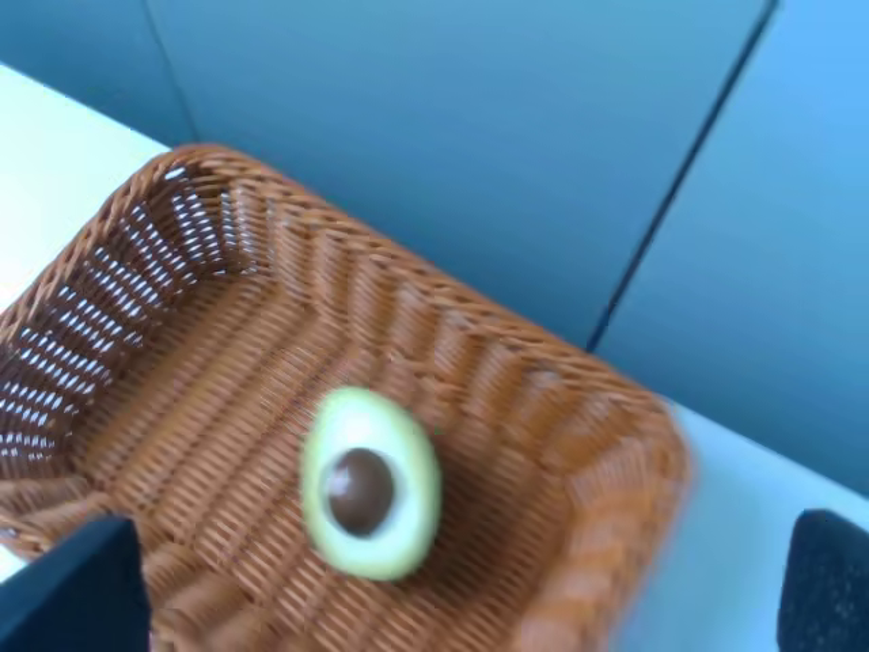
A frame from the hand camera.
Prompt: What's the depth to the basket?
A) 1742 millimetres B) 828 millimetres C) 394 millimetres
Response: C)

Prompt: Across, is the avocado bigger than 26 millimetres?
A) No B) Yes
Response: B)

